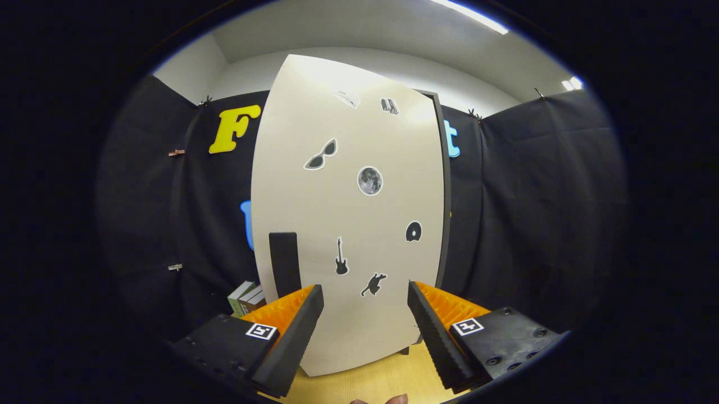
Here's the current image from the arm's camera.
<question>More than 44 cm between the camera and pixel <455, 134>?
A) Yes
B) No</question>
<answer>A</answer>
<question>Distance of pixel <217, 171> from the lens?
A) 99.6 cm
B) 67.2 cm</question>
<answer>B</answer>
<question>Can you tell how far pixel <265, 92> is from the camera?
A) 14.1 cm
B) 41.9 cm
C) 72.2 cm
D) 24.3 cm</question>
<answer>C</answer>
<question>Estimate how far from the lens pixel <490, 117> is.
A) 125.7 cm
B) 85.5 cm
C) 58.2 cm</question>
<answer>B</answer>
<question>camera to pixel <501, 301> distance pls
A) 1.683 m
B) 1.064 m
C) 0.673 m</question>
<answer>C</answer>
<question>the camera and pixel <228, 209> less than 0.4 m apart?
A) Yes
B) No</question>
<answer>B</answer>
